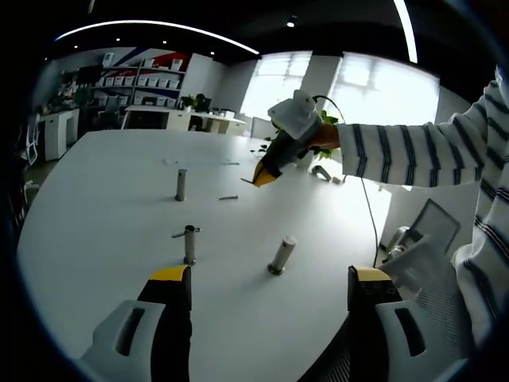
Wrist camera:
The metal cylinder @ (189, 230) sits 0.18 m from the camera.
